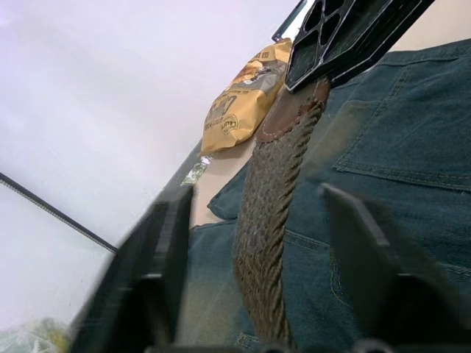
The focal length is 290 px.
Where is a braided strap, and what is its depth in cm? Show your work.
Pixel: (272, 220)
Endpoints: (259, 337), (284, 131)
Apparent size = sqrt((284 - 259)^2 + (337 - 131)^2) = 208 px
Actual size ≈ 6.5 cm
Distance from the camera = focal length * actual size / apparent size = 290 * 6.5 / 208 = 9.1 cm
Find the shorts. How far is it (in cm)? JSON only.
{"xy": [411, 147], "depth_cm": 23.8}
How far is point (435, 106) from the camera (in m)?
0.248
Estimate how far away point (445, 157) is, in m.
0.207
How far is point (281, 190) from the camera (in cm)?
8.9
